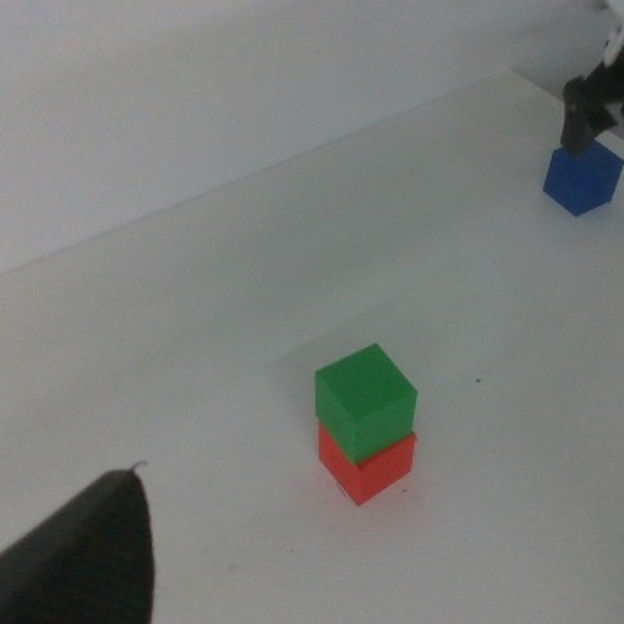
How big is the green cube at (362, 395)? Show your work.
Actual span ≈ 6.9 cm
Edge pixels: (342, 359), (389, 444)
Span in pixels = √((389 - 342)² + (444 - 359)²) = 97 px
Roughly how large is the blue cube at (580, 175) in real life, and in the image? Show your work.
Actual span ≈ 7.2 cm
Edge pixels: (551, 156), (612, 196)
Span in pixels = √((612 - 551)² + (196 - 156)²) = 73 px
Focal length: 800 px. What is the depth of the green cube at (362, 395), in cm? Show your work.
Depth = focal length × actual span / span in pixels = 800 × 6.9 / 97 = 56.9 cm
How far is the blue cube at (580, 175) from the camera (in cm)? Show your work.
Depth = focal length × actual span / span in pixels = 800 × 7.2 / 73 = 78.9 cm
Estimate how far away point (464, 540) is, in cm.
56.8
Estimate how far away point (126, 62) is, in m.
0.683
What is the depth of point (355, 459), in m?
0.544
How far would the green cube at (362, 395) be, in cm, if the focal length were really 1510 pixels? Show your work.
Depth = focal length × actual span / span in pixels = 1510 × 6.9 / 97 = 107.4 cm
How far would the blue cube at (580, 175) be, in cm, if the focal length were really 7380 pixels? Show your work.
Depth = focal length × actual span / span in pixels = 7380 × 7.2 / 73 = 727.9 cm
